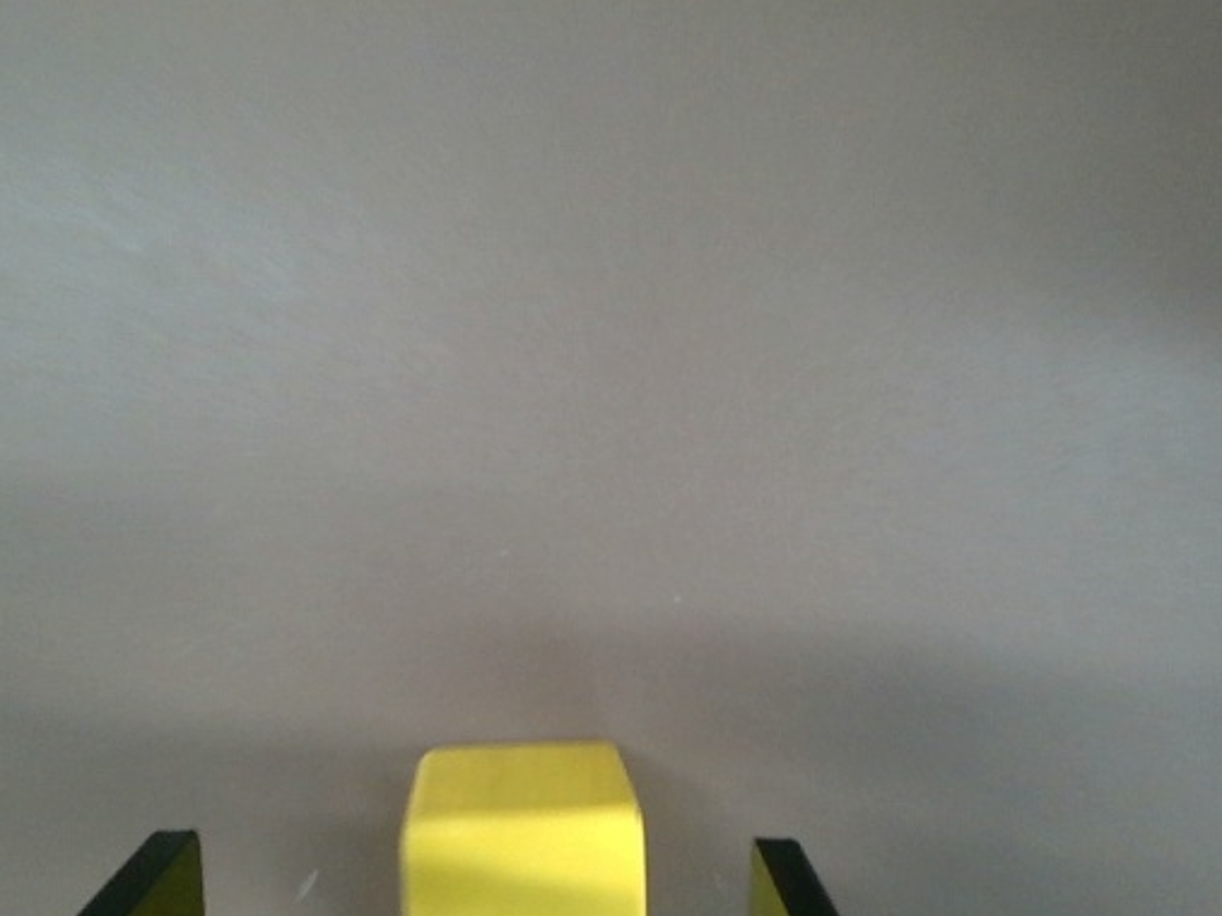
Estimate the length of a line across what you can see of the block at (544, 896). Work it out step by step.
Physical size ≈ 5.1 cm
Edge pixels: (401, 904), (646, 891)
Apparent size = √((646 - 401)² + (904 - 891)²) = 245 px
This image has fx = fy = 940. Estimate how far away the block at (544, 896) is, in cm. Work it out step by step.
Depth = focal length · physical size / apparent size = 940 · 5.1 / 245 = 19.6 cm
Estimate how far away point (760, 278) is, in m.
0.232
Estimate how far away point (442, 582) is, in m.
0.237
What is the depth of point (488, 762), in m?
0.226
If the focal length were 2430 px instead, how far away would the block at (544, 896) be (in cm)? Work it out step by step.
Depth = focal length · physical size / apparent size = 2430 · 5.1 / 245 = 50.6 cm
